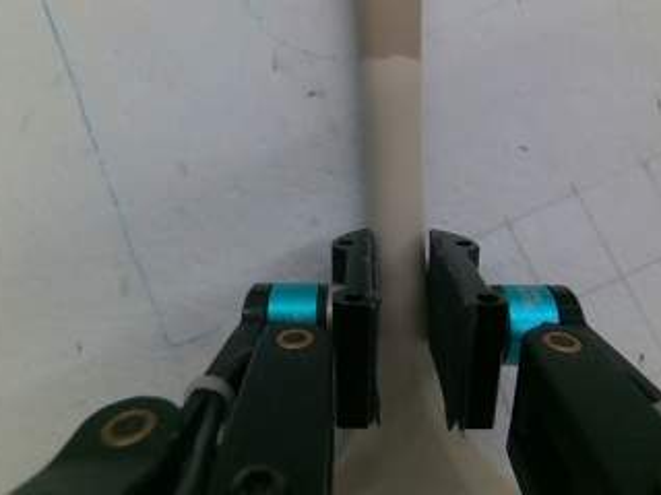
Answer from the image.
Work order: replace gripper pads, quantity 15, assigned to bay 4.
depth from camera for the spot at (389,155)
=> 10.3 centimeters
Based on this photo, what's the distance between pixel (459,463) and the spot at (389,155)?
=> 6.6 centimeters
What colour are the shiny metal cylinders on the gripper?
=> The shiny metal cylinders are bright turquoise blue.
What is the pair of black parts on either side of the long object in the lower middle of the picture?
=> Robot gripper jaws
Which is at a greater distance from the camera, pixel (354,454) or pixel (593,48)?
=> pixel (593,48)
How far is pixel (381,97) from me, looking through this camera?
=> 10.2 centimeters
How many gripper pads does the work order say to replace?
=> The work order says to replace 15 gripper pads.
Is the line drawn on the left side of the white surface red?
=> No, the line drawn on the left side of the white surface is blue.
